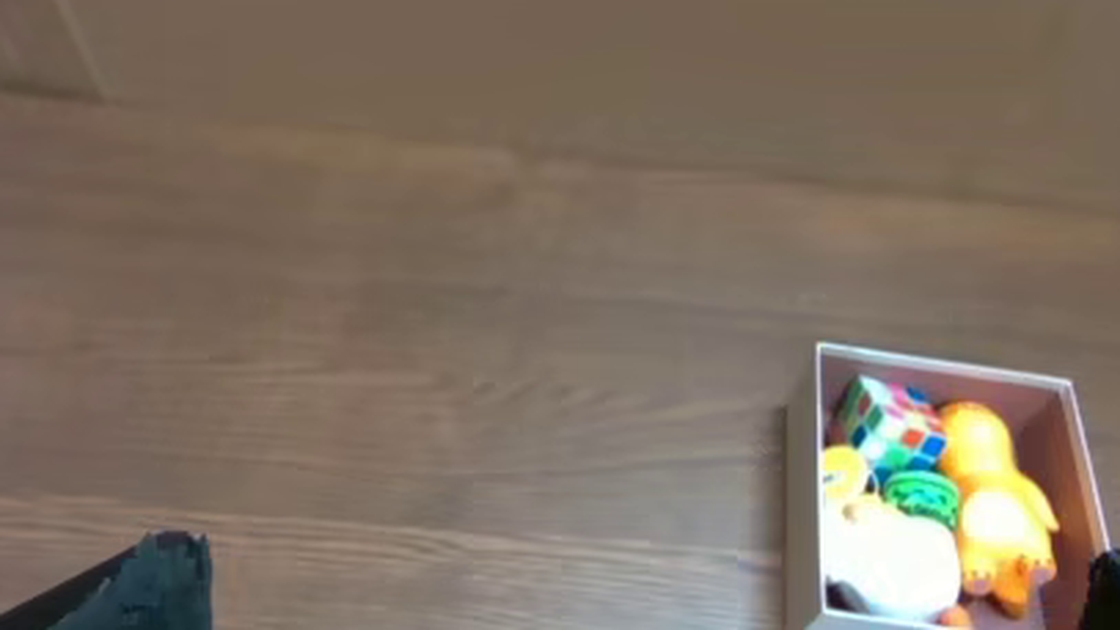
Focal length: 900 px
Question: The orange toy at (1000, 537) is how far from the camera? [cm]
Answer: 59.2

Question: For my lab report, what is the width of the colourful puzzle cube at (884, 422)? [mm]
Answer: 79

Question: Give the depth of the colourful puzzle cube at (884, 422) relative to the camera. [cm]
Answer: 62.0

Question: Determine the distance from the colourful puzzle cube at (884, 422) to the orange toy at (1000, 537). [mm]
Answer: 105

